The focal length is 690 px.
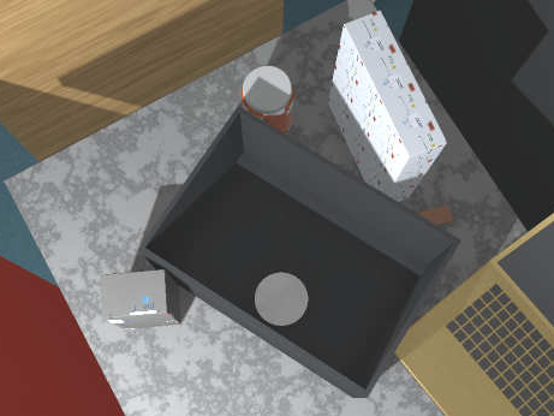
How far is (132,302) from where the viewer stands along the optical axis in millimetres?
966

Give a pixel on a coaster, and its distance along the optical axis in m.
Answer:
[281, 298], 1.122 m

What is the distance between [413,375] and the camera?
1087 mm

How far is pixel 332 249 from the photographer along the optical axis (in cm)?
114.9

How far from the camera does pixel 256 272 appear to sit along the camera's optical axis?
1.137 m

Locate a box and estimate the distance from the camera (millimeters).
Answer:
[140,299], 967 millimeters

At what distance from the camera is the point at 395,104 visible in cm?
94.0

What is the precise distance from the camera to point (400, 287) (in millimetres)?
1133

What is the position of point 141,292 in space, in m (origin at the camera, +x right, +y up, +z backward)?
(-0.192, -0.120, -0.970)

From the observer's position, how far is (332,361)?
1.100 m

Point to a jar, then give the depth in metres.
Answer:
(269,96), 1.083 metres

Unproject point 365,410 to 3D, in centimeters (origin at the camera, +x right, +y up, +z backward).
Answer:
(14.1, -32.2, -108.2)

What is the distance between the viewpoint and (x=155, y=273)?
0.977 meters
